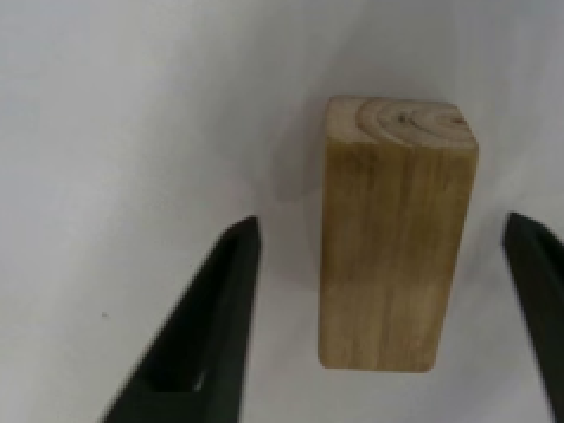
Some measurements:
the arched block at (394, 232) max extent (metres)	0.06
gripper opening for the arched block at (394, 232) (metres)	0.03
